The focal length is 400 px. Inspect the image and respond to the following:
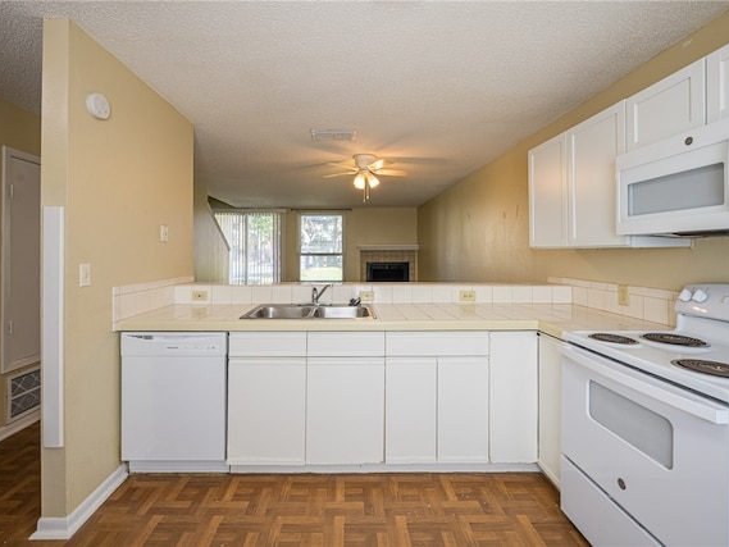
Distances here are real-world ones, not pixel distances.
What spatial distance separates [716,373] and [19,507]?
9.31ft

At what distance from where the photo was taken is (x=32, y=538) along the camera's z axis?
5.50ft

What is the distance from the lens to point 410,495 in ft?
6.56

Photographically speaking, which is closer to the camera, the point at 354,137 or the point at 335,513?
the point at 335,513

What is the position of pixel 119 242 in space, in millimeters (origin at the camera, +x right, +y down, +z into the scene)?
(-1266, -159, 2086)

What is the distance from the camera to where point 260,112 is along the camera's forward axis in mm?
2727

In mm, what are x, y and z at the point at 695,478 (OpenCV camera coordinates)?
(915, 567, 1124)

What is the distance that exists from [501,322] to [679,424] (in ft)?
3.21

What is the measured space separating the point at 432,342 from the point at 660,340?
971 millimetres

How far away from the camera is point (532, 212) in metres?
2.69

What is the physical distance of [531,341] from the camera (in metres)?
2.15

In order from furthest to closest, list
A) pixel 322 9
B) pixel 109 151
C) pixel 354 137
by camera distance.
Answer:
pixel 354 137 → pixel 109 151 → pixel 322 9

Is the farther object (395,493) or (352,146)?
(352,146)

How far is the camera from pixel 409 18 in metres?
1.69

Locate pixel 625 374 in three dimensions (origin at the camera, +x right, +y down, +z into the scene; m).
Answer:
(0.88, 0.34, 1.37)

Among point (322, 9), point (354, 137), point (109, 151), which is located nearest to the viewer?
point (322, 9)

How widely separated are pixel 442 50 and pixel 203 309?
197 cm

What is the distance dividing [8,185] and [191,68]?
1.56 meters

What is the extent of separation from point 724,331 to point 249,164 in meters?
4.00

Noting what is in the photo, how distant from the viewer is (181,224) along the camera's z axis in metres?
2.93

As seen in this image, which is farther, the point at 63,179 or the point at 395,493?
the point at 395,493

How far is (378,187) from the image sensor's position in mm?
5622

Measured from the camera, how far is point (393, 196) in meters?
6.39
